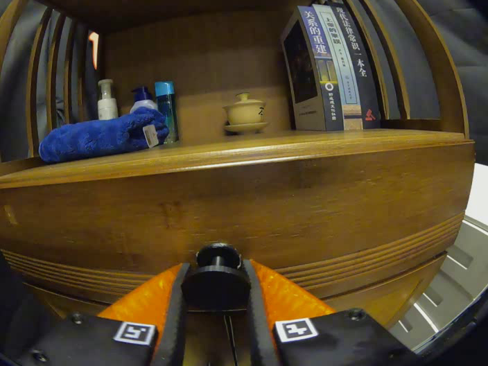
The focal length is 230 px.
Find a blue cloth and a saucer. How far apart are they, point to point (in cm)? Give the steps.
Blue cloth: at (101, 137), depth ≈ 26.0 cm
Saucer: at (252, 127), depth ≈ 41.9 cm
Offset in the image plane ≈ 22.1 cm
Depth offset = 41.9 - 26.0 = 15.9 cm
Straight-line distance = sqrt(offset in the image plane^2 + depth offset^2) = sqrt(22.1^2 + 15.9^2) = 27.2 cm
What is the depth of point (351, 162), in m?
0.134
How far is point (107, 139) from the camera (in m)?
0.262
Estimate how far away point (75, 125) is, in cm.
27.2
